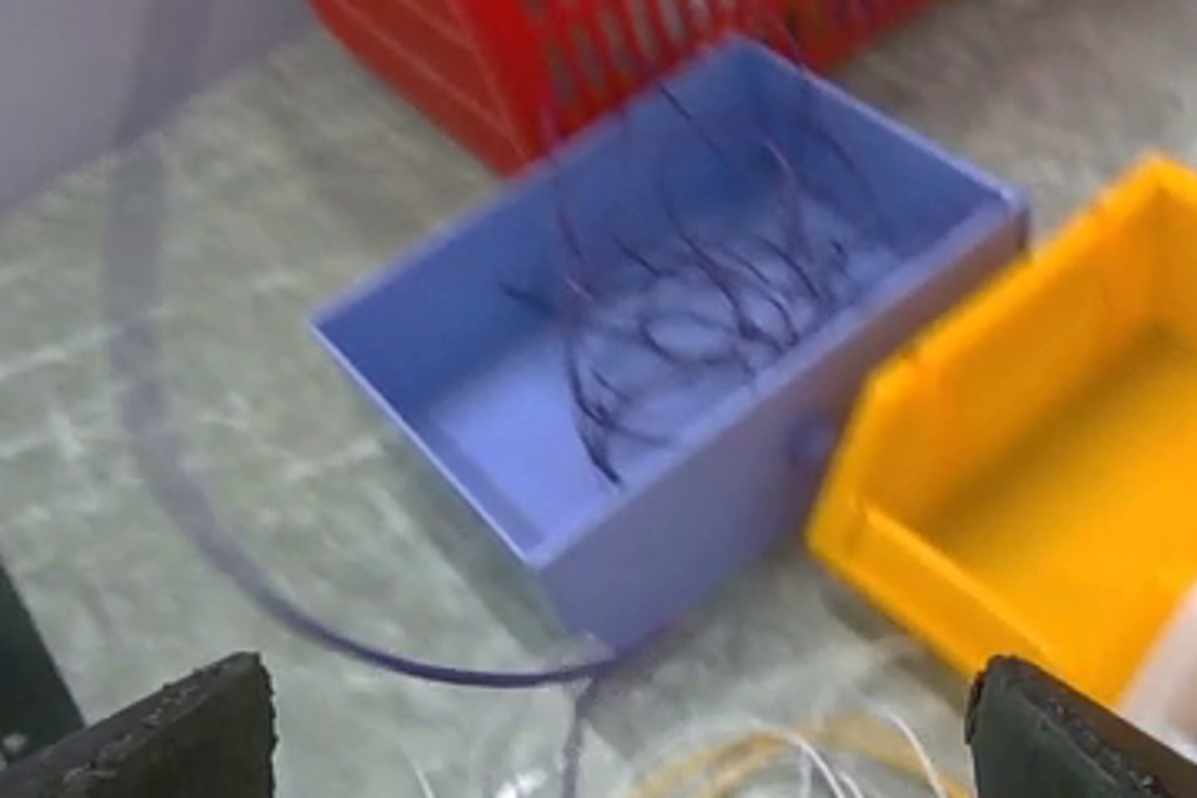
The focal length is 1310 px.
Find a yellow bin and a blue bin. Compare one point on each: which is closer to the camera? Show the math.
Yellow bin: pixel (1065, 450), depth ≈ 48.6 cm
Blue bin: pixel (453, 340), depth ≈ 55.8 cm
Depths: 48.6 < 55.8
Answer: yellow bin
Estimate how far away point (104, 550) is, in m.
0.566
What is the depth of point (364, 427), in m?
0.575
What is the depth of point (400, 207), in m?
0.659
